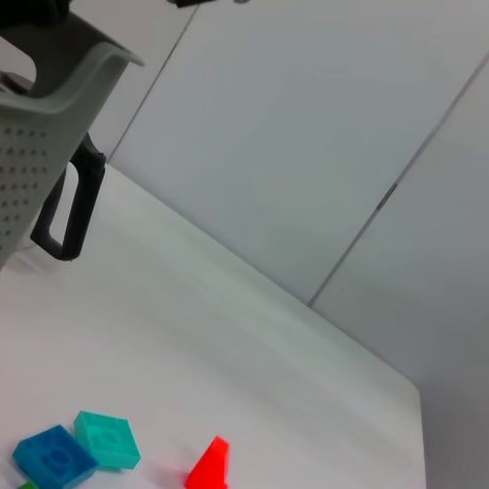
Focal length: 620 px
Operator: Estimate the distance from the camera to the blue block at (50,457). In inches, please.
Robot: 12.2 inches
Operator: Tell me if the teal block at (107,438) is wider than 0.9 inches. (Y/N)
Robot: Y
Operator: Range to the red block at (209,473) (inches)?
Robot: 14.4 inches
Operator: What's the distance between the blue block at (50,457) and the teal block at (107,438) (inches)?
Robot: 1.7 inches
